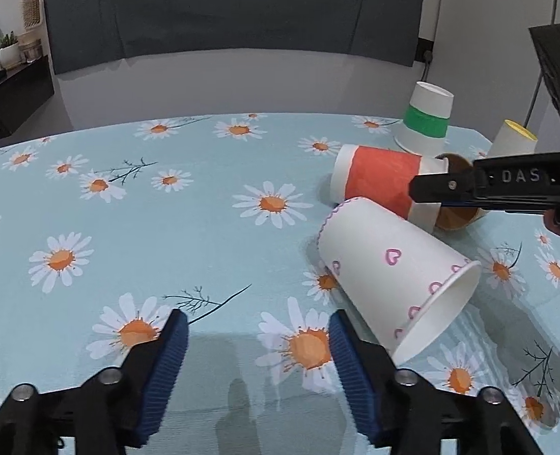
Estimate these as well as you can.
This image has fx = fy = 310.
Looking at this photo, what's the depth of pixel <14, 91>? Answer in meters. 0.514 m
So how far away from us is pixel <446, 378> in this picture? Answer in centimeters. 16.2 cm
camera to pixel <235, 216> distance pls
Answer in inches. 10.1 in
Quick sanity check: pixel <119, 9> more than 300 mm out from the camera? yep
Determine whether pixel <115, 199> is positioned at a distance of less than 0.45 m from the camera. yep
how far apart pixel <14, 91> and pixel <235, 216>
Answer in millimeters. 748 mm
